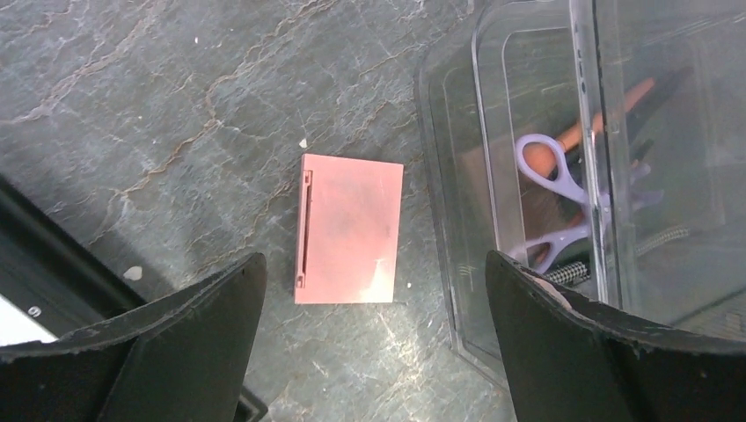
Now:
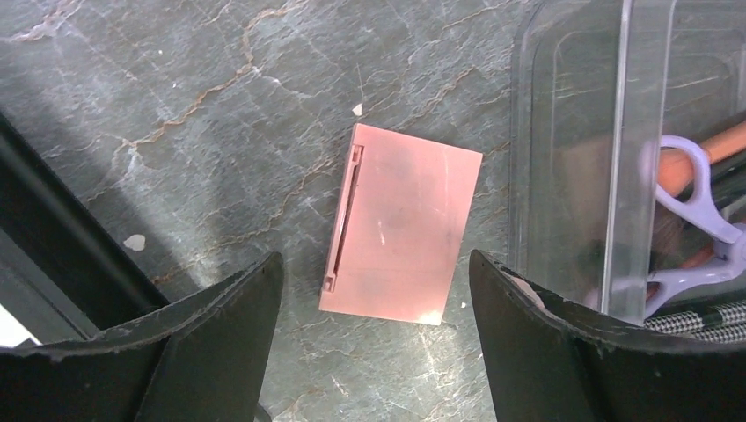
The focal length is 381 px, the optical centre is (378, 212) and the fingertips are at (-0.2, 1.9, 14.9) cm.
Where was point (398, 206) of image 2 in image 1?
[346, 213]
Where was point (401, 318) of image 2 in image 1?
[361, 301]
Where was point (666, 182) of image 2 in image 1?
[537, 167]
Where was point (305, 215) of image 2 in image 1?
[273, 231]
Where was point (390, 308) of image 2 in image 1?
[351, 294]
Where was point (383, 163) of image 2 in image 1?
[330, 182]
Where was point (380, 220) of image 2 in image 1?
[333, 225]
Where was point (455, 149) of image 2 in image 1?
[383, 164]
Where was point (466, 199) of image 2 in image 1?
[397, 201]
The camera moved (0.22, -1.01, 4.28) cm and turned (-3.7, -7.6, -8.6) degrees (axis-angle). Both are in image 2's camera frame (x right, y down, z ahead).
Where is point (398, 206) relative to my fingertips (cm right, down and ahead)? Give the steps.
Match in image 1: (346, 213)
Lens distortion: small
With the camera's turn undone = (346, 213) rotated by (3.7, 7.6, 8.6) degrees = (398, 187)
Parallax in y = 187 - 206 = -19 px
Pixels from centre = 187 - 212 = -25 px
Depth = (focal length · move down - pixels from centre · move ahead) / parallax = (381 · (-1.01) - (-25) · 4.28) / (-19) = (-384.81 - (-107)) / (-19) = -277.81 / (-19) = 14.6 cm
Right of the camera = (x - centre x) · depth / focal length = (398 - 378) · 14.6 / 381 = 0.8 cm
Down from the camera = (y - centre y) · depth / focal length = (206 - 212) · 14.6 / 381 = -0.2 cm
Offset = (right, down, depth) - fingertips = (0.8, -0.2, 14.6) - (-0.2, 1.9, 14.9) = (1.0, -2.1, -0.3) cm
Would closing now pinch that exact spot? maybe
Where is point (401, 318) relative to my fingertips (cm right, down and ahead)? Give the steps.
Match in image 1: (361, 301)
Lens distortion: small
With the camera's turn undone = (361, 301) rotated by (3.7, 7.6, 8.6) degrees = (400, 276)
Parallax in y = 276 - 318 = -42 px
Pixels from centre = 276 - 212 = 64 px
Depth = (focal length · move down - pixels from centre · move ahead) / parallax = (381 · (-1.01) - 64 · 4.28) / (-42) = (-384.81 - 273.92) / (-42) = -658.73 / (-42) = 15.7 cm
Right of the camera = (x - centre x) · depth / focal length = (401 - 378) · 15.7 / 381 = 0.9 cm
Down from the camera = (y - centre y) · depth / focal length = (318 - 212) · 15.7 / 381 = 4.4 cm
Offset = (right, down, depth) - fingertips = (0.9, 4.4, 15.7) - (-0.2, 1.9, 14.9) = (1.1, 2.5, 0.8) cm
Would closing now pinch that exact spot? no
